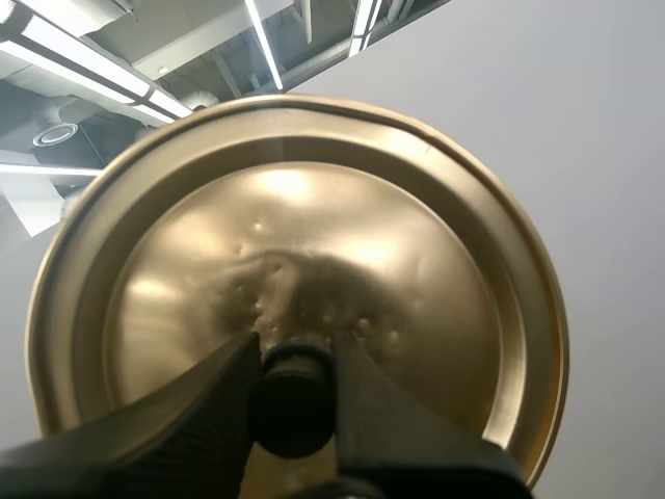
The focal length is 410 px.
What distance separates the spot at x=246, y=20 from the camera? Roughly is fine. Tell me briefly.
Maybe 2804 millimeters.
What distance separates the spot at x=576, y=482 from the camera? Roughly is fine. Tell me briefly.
Maybe 433 millimeters.
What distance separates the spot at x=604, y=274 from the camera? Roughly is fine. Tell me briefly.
Maybe 391 millimeters.
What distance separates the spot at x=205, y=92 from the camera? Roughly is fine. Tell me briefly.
Maybe 3094 millimeters.
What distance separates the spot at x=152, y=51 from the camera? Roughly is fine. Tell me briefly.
Maybe 2730 millimeters.
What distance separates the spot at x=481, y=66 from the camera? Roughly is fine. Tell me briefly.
Maybe 355 millimeters.
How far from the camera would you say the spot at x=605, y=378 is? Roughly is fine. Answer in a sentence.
The depth is 412 millimeters.
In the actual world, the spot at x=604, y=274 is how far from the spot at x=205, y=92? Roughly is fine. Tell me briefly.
Straight line: 3240 millimeters.
